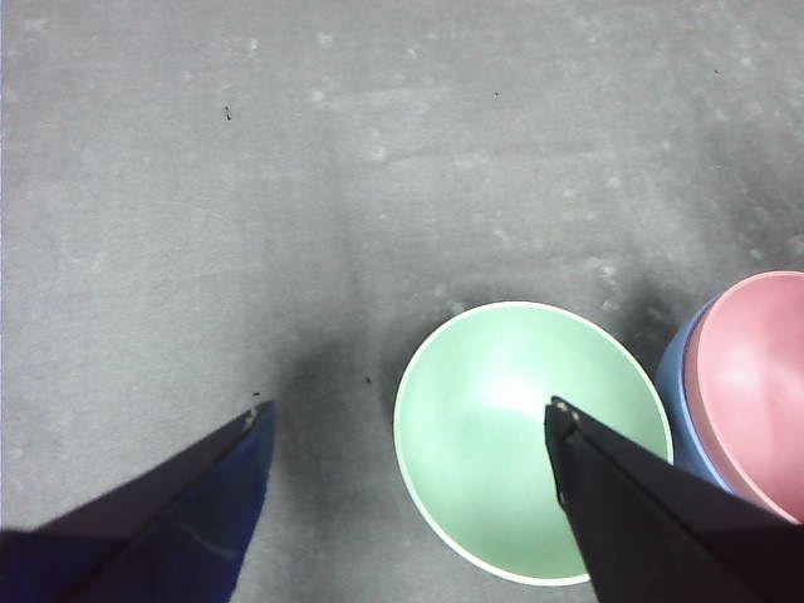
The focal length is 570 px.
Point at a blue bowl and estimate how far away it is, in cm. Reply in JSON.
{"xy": [691, 457], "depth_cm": 31.2}
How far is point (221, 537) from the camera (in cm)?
10.2
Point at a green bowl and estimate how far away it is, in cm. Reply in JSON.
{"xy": [479, 383], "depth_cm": 37.5}
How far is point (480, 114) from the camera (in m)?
0.52
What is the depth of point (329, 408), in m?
0.38
